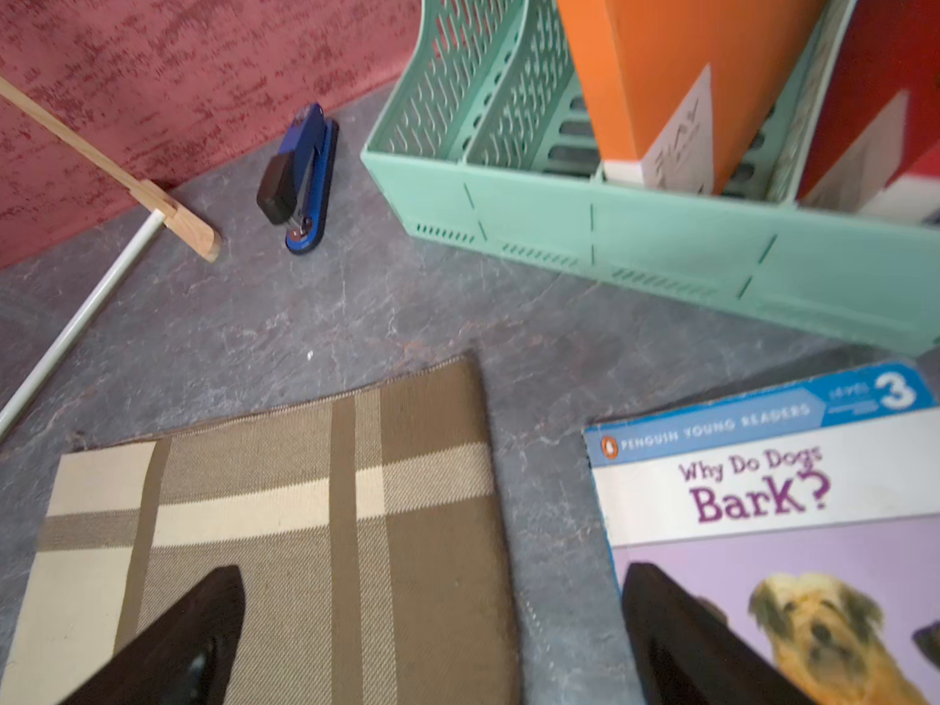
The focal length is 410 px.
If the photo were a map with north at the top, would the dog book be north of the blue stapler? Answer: no
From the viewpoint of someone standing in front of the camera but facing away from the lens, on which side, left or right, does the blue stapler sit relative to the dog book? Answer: left
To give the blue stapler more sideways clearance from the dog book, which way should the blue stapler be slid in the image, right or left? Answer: left
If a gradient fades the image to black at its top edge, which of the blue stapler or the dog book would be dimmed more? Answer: the blue stapler
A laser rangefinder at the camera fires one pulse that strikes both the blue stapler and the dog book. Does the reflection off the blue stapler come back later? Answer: yes
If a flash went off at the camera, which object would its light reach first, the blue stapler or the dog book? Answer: the dog book
